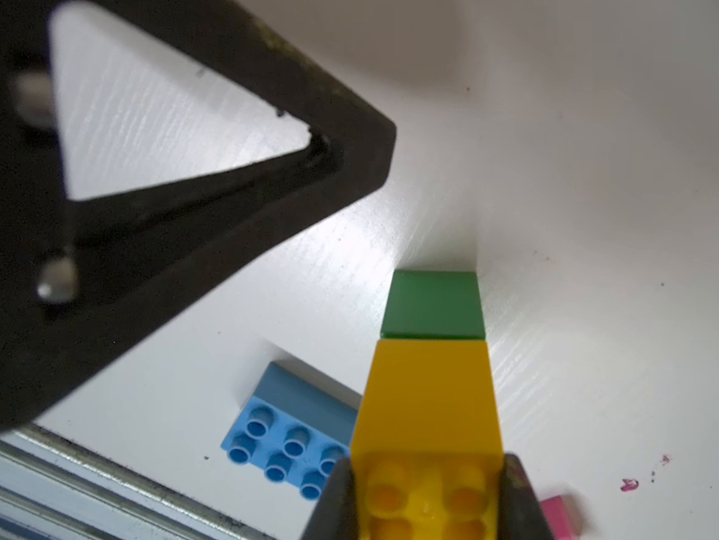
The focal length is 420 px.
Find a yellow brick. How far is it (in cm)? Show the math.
Position in the image: (428, 453)
Endpoints: (351, 456), (502, 458)
Size in pixels = sqrt((502 - 351)**2 + (458 - 456)**2) = 151 px
Real size ~ 3.1 cm
Depth = focal length * real size / size in pixels = 420 * 3.1 / 151 = 8.6 cm
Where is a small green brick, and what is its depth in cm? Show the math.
Position in the image: (432, 308)
Endpoints: (386, 304), (481, 306)
Size in pixels = sqrt((481 - 386)**2 + (306 - 304)**2) = 95 px
Real size ~ 3.1 cm
Depth = focal length * real size / size in pixels = 420 * 3.1 / 95 = 13.7 cm
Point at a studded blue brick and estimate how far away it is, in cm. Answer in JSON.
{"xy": [291, 430], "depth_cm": 16.5}
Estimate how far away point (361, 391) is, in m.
0.18
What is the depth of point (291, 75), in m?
0.07
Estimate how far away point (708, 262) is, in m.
0.16
